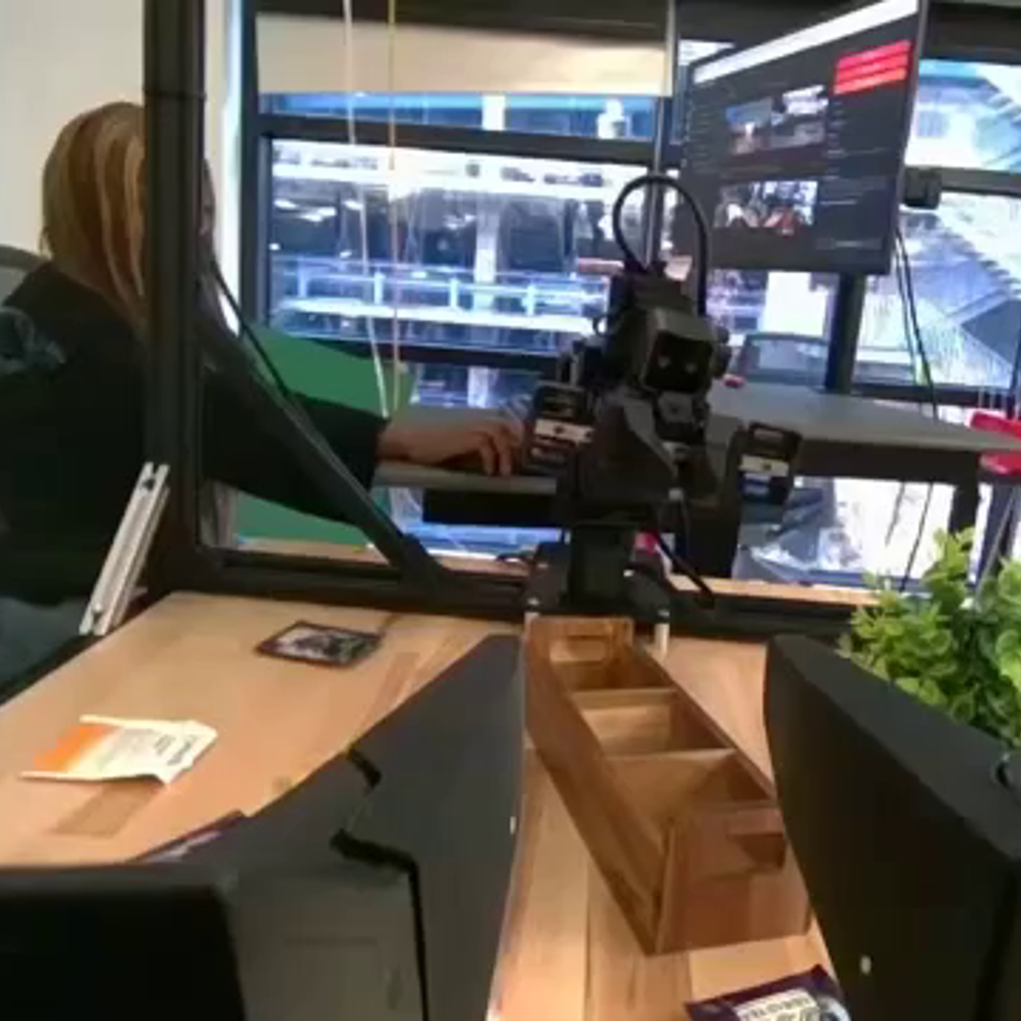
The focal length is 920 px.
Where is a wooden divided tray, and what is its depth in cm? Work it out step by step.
Location: (642, 781)
Edge pixels: (579, 824), (732, 743)
Size in the image = sqrt((732 - 579)^2 + (824 - 743)^2) = 173 px
Actual size ≈ 8.7 cm
Distance from the camera = focal length * actual size / size in the image = 920 * 8.7 / 173 = 46.3 cm
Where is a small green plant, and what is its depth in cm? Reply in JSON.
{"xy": [962, 642], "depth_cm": 43.9}
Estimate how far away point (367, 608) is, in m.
0.772
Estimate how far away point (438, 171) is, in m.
3.314
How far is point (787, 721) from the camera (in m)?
0.097
